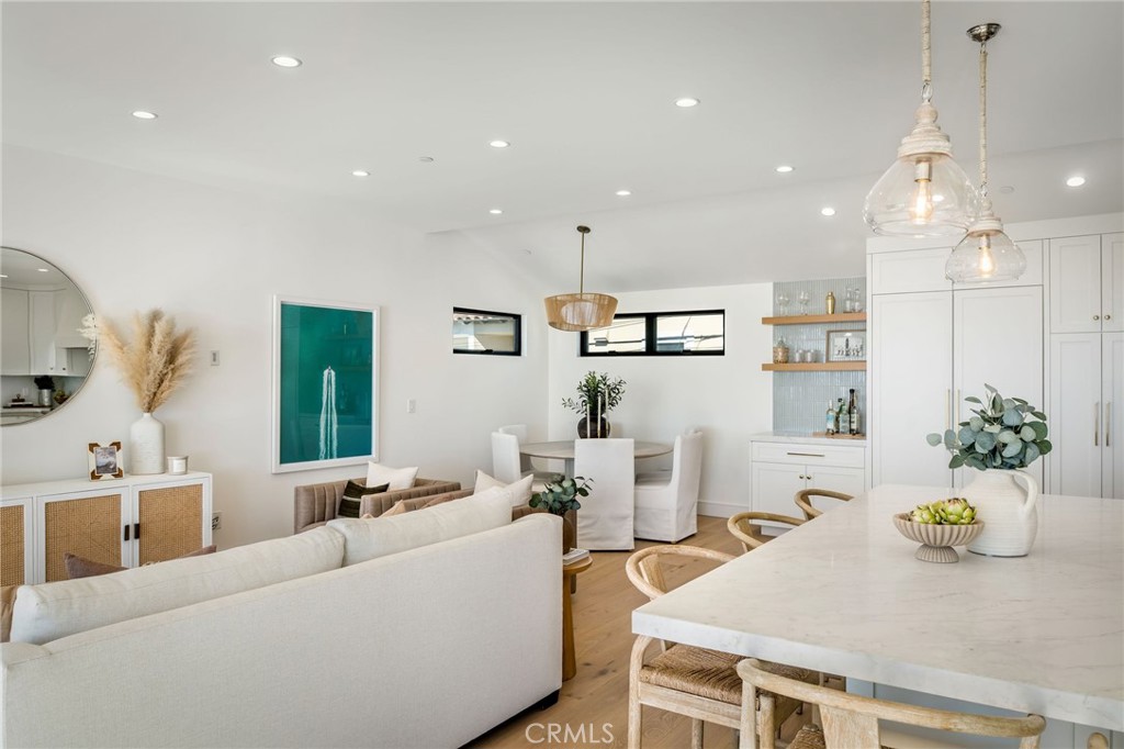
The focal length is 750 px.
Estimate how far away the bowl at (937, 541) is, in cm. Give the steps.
Edge pixels: (892, 520), (982, 530)
True size ≈ 26.2 cm
Apparent size = √((982 − 892)² + (530 − 520)²) = 91 px
Distance from the camera = focal length × true size ÷ apparent size = 750 × 26.2 ÷ 91 = 215.9 cm
